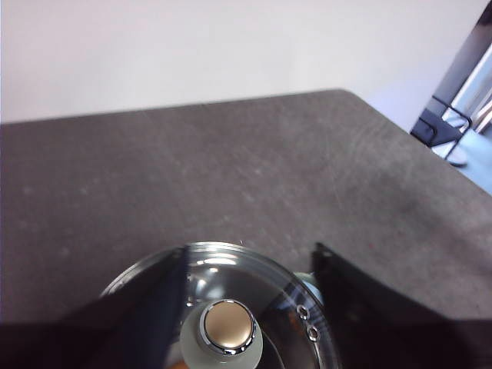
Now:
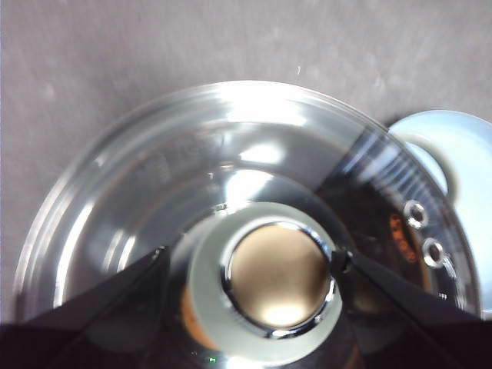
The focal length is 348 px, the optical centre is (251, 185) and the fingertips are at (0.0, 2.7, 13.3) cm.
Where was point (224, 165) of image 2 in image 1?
[196, 299]
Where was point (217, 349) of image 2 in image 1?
out of view
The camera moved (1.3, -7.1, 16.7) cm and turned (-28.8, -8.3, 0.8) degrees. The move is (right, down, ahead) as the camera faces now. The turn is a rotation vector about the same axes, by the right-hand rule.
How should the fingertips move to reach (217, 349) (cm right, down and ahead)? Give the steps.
In image 1: out of view, so can't triangulate
Estimated depth ~ 15.5 cm
Right of the camera = (x - centre x) * depth / focal length = (217 - 251) * 15.5 / 348 = -1.5 cm
Down from the camera = (y - centre y) * depth / focal length = (349 - 185) * 15.5 / 348 = 7.3 cm
From the fingertips = (right, down, depth) - fingertips = (-1.5, 7.3, 15.5) - (0.0, 2.7, 13.3) = (-1.5, 4.6, 2.2) cm
Would the fingertips close on that exact spot? no
